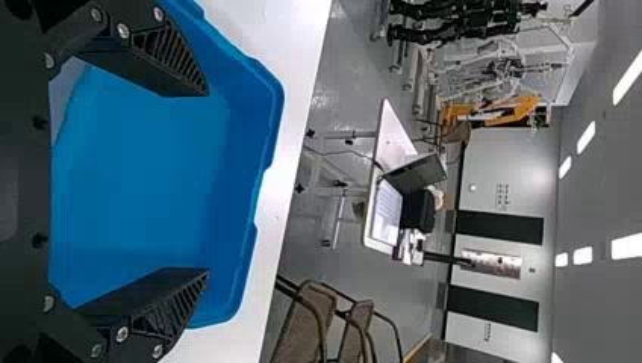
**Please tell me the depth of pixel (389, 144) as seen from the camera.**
Looks like 140.0 cm.

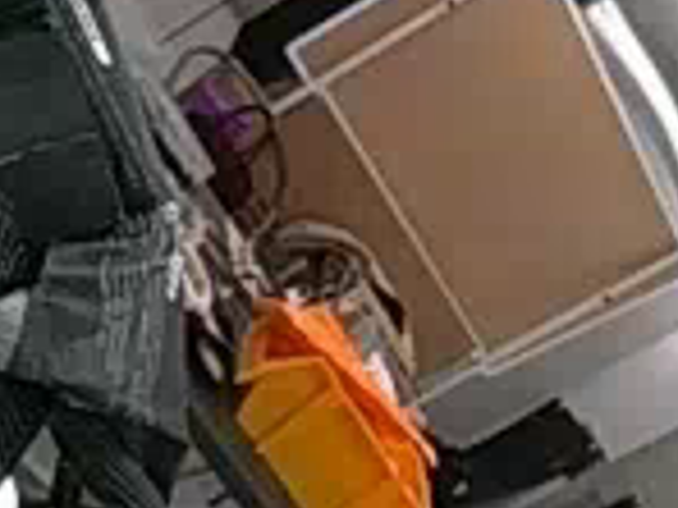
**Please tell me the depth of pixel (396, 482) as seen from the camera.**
Looks like 139.0 cm.

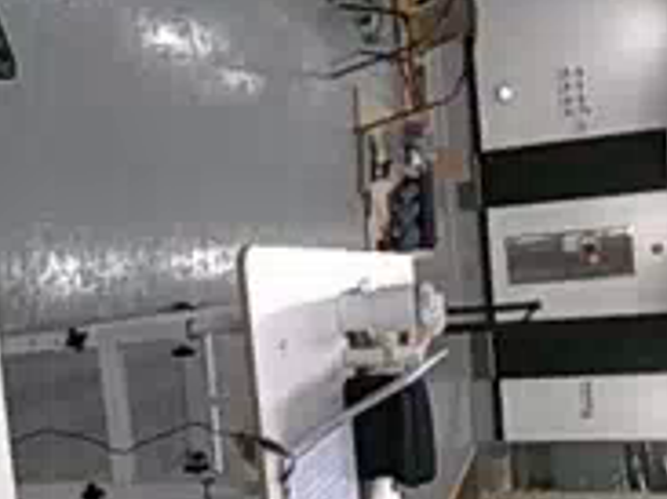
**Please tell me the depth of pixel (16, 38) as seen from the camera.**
Looks like 184.5 cm.

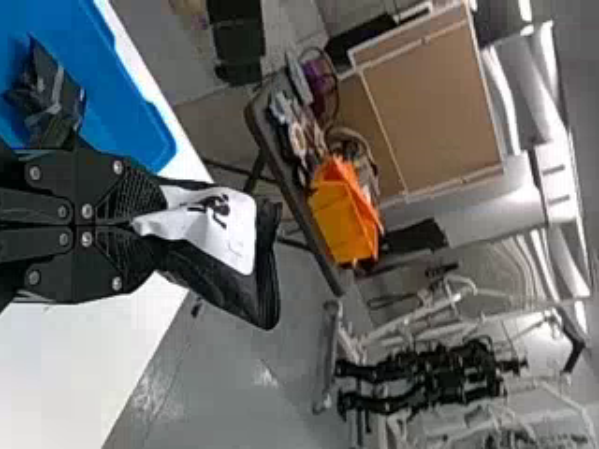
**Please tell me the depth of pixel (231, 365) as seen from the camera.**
Looks like 204.1 cm.

